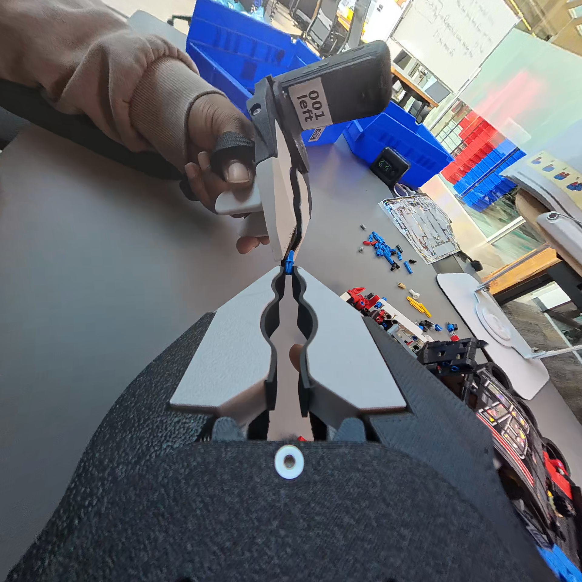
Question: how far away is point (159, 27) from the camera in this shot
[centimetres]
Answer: around 48.1cm

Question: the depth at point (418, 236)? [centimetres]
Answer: around 49.7cm

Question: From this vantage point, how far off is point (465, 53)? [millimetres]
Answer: around 2261mm

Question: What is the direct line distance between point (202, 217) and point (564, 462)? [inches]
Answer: around 20.0in

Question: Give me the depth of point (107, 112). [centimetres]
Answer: around 21.3cm

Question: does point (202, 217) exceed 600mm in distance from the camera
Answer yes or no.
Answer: no

